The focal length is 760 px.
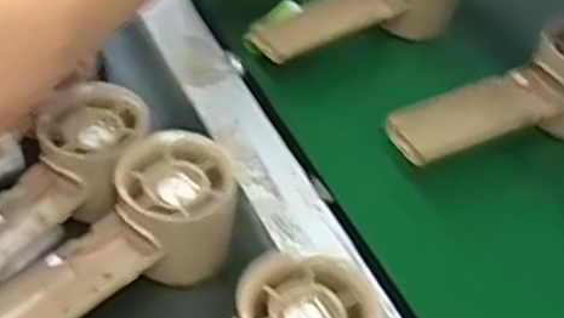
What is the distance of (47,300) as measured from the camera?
0.347 m

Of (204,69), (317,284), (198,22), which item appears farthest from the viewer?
(198,22)

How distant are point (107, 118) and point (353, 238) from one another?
6.07 inches

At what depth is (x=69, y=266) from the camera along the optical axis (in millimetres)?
357

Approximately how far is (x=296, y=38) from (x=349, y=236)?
0.139 meters

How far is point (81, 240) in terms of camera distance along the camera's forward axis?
363mm

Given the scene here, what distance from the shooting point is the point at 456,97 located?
45.3cm

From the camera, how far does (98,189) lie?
380 millimetres

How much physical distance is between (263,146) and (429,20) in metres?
0.163

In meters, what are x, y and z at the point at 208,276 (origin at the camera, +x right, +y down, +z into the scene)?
(-0.037, 0.059, 0.382)

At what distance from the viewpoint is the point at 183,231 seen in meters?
0.356

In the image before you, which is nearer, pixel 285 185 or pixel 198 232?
pixel 198 232

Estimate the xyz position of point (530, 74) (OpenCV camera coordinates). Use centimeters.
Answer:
(14.3, -4.9, 46.1)

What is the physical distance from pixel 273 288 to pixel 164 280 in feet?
0.227

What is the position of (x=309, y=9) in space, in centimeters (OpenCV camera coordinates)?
(1.8, -10.1, 51.7)

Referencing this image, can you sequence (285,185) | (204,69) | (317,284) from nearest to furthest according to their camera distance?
(317,284) < (285,185) < (204,69)

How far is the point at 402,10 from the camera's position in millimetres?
524

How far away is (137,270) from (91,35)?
0.116 metres

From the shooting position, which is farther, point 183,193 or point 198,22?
point 198,22

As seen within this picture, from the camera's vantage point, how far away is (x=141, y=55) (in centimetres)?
50.8

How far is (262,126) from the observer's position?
474 millimetres

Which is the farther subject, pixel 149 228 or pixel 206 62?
pixel 206 62

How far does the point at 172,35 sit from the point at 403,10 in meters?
0.170
